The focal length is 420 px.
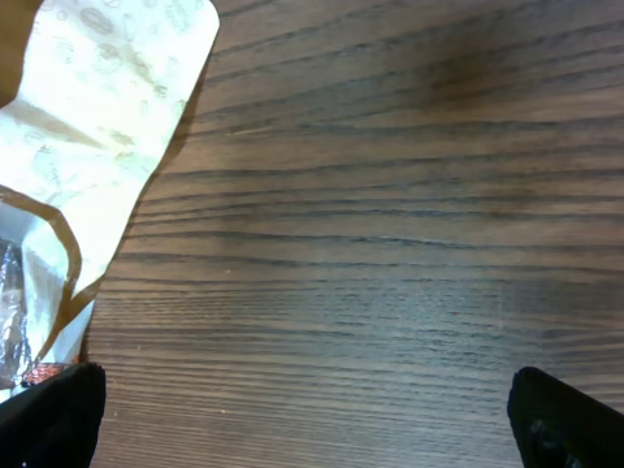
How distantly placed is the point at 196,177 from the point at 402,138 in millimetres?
67

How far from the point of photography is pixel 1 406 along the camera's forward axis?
0.071m

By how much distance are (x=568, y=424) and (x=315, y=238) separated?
8.4 centimetres

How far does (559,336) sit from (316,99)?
105mm

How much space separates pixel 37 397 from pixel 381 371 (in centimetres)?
11.2

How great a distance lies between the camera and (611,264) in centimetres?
12.0

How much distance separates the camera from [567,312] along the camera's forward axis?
0.424ft

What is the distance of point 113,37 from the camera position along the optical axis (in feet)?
0.396

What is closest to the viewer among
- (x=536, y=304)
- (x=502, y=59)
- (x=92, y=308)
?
(x=502, y=59)

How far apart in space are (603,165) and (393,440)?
0.406 feet

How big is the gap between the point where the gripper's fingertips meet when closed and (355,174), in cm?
6.2

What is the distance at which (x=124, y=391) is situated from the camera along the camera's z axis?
193 millimetres

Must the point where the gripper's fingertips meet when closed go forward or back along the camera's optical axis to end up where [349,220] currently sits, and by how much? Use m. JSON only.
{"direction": "forward", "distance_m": 0.038}

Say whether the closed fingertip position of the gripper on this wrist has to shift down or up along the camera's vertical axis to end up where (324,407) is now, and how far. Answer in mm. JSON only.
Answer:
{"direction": "down", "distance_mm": 35}

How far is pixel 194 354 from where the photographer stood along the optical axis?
173mm

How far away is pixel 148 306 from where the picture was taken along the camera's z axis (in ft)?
0.549

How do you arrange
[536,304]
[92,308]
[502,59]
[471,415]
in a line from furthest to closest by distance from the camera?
[92,308], [471,415], [536,304], [502,59]

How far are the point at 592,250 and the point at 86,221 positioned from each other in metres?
0.161

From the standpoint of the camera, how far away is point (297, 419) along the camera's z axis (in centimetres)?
17.5

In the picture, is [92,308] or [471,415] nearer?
[471,415]

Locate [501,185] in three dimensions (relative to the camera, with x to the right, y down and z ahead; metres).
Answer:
(0.053, -0.014, 0.118)

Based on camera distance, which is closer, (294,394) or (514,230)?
(514,230)

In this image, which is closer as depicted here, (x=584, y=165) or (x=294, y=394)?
(x=584, y=165)

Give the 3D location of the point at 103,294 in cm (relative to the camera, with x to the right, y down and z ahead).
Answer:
(-8.5, 2.4, 17.0)

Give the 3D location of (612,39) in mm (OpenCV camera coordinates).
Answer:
(71, -46, 99)

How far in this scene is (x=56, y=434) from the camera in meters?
0.078

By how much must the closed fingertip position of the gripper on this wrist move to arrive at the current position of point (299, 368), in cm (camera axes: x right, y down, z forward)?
(-0.4, 1.8, 6.8)
